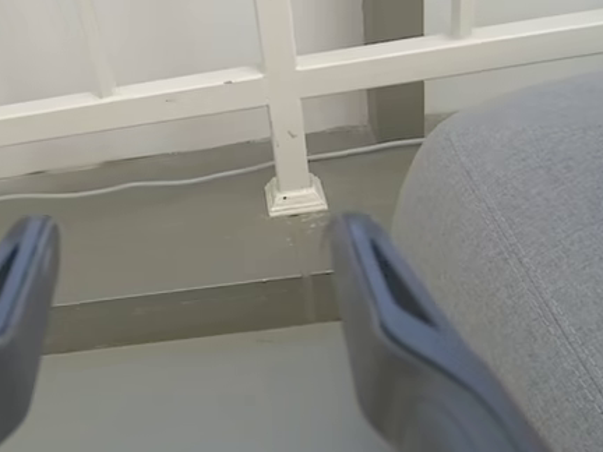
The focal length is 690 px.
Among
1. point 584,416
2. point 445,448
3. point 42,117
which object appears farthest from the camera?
point 42,117

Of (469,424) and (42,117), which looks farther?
(42,117)

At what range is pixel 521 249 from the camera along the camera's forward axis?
390mm

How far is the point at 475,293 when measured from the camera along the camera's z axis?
40.6cm

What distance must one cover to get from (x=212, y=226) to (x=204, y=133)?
0.23 meters

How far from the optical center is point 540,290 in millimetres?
365

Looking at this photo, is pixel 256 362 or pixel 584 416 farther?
pixel 256 362

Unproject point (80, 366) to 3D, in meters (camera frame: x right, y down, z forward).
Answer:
(-0.256, 0.165, 0.778)

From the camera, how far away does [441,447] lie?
0.08 meters

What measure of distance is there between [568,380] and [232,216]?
0.59m

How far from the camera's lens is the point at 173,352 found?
0.79 metres

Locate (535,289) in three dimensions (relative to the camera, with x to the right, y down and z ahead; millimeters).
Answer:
(113, 30, 367)

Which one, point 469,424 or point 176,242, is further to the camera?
point 176,242

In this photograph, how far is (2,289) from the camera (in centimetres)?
8.7

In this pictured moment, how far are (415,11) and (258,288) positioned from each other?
459 mm

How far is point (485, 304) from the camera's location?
0.40 metres

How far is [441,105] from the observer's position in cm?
105.1

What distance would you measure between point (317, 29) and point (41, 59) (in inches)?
16.44

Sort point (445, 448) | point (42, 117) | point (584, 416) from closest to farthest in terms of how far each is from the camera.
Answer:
point (445, 448) → point (584, 416) → point (42, 117)

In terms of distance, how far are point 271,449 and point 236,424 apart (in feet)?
0.15

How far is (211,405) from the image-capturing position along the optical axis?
0.72 meters

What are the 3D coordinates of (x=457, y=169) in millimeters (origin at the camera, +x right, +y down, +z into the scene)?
(100, -38, 475)

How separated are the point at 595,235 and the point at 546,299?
0.139ft
